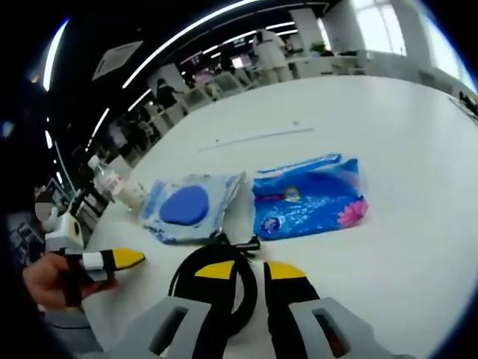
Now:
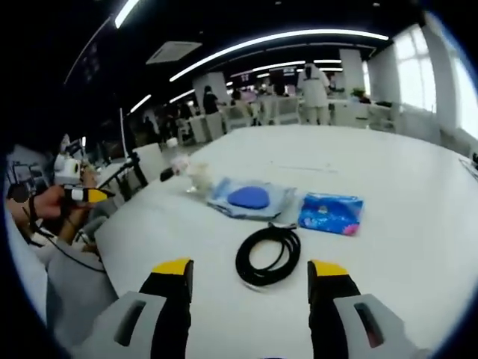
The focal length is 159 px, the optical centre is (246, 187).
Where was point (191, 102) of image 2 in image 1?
[151, 102]
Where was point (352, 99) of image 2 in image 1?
[312, 54]
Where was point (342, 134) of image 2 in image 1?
[308, 85]
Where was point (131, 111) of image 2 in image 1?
[95, 131]
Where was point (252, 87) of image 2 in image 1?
[208, 68]
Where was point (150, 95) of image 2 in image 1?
[108, 108]
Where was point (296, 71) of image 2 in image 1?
[247, 41]
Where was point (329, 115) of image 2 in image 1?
[292, 75]
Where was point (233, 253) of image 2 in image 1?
hidden
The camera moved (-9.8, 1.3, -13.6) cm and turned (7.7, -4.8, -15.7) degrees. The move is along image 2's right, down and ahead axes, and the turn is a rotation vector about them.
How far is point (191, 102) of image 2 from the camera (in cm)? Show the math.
Same point in image 1: (151, 102)
Lens distortion: too large to triangulate
Depth by eye ~ 420.8 cm
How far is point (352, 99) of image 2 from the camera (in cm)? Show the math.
Same point in image 1: (312, 54)
Lens distortion: too large to triangulate
Depth by eye ~ 230.1 cm
